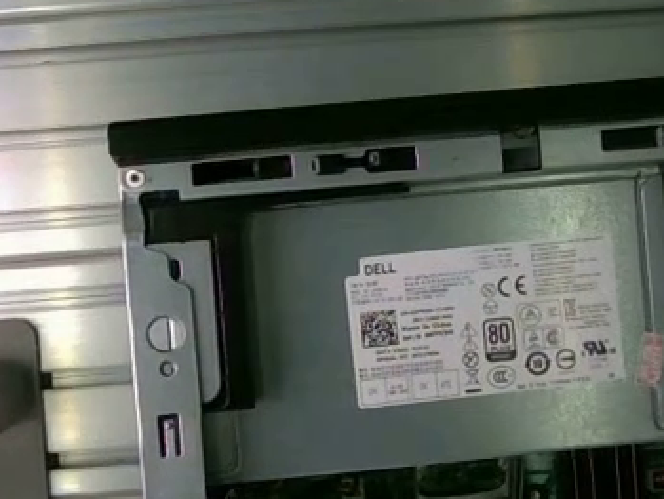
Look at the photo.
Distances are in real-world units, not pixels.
So how far is the spot at (54, 309) from the spot at (101, 482)?
around 0.088 metres
So how far is the spot at (446, 435) from the spot at (196, 166)?
around 0.103 metres
So how far is the spot at (343, 252) from the spot at (208, 459)?
around 0.069 metres
Camera-wise, the spot at (54, 309) or the spot at (196, 166), which is closer?
the spot at (196, 166)
Nearer to camera: the spot at (101, 482), or the spot at (126, 174)?
the spot at (126, 174)
What is the depth value of the spot at (343, 252)?
around 0.216 metres
Checking: how far is the spot at (446, 435) from my camera right now?
around 0.219 metres
